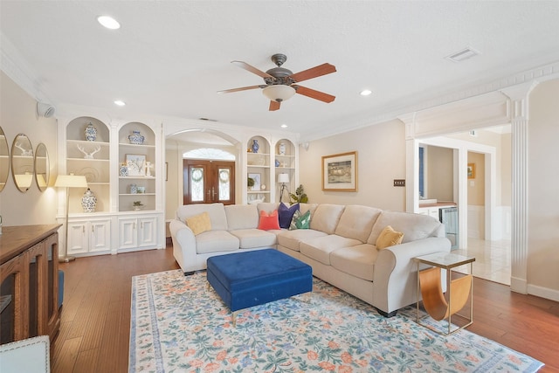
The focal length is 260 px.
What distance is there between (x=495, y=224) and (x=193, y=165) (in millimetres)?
8037

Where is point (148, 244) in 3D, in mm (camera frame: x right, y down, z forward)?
(-2549, 1118, 4969)

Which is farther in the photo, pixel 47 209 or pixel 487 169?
pixel 487 169

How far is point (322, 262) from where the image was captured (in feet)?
10.3

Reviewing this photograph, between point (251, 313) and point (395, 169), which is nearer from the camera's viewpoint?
point (251, 313)

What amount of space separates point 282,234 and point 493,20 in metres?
3.35

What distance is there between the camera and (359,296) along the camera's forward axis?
2.64 meters

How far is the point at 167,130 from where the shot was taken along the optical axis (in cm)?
511

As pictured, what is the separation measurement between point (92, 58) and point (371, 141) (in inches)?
170

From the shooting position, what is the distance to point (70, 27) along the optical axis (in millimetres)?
2197

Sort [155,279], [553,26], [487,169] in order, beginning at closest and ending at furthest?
[553,26] → [155,279] → [487,169]

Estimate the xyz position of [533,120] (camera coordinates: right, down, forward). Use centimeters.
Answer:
(287, -75, 290)

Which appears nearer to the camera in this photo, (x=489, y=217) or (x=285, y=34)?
(x=285, y=34)

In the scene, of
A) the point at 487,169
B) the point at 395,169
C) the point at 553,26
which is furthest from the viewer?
the point at 487,169

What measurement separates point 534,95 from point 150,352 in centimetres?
455

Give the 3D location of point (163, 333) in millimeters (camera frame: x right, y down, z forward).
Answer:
(-979, 1242, 2168)

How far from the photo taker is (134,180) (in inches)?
205

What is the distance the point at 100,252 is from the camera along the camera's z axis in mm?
4590

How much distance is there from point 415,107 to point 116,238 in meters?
5.60

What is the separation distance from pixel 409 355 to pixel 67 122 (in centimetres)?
576

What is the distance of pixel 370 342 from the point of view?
79.7 inches

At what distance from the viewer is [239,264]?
2.69m

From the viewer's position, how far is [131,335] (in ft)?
6.98
